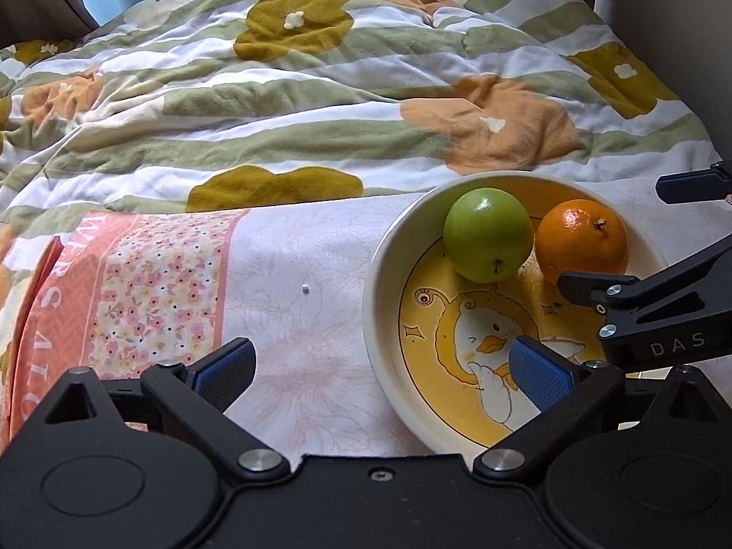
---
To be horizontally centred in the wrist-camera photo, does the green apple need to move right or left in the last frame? left
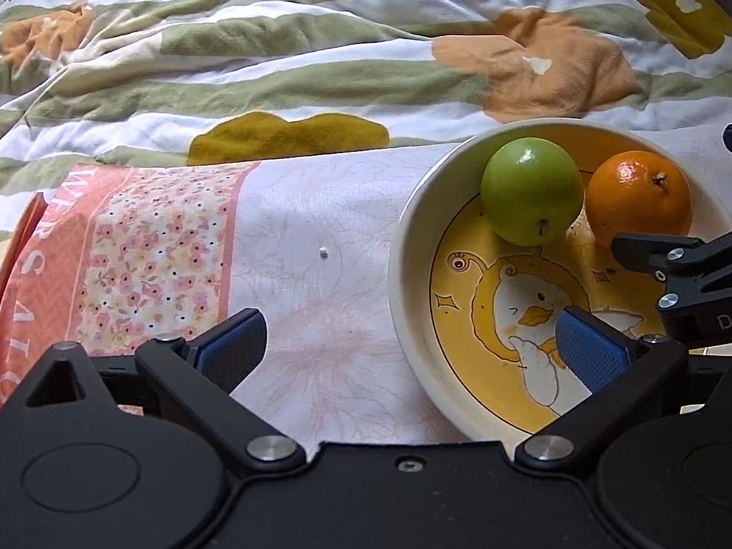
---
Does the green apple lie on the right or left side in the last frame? right
